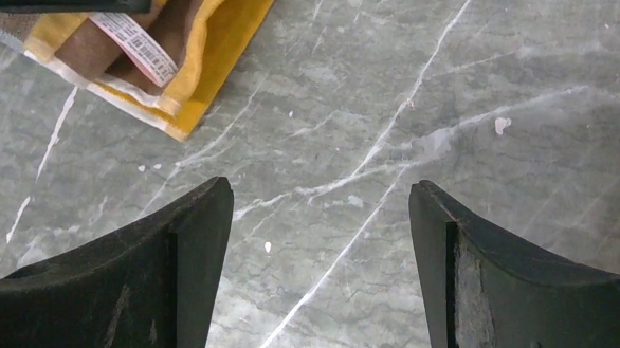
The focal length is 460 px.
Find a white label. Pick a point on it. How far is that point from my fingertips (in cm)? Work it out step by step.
Where the fingertips would meet: pixel (319, 190), depth ≈ 14.9 cm
White label: pixel (122, 29), depth ≈ 24.5 cm
Ahead = object depth − fingertip depth = 24.5 − 14.9 = 9.6 cm
Right of the fingertips ≈ -11.0 cm
Down from the fingertips ≈ -7.4 cm
Distance = √(ahead² + right² + down²) = √(9.6² + (-11.0)² + (-7.4)²) = 16.4 cm
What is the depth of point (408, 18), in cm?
26.2
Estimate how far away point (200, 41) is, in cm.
24.9
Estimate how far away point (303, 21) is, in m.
0.275
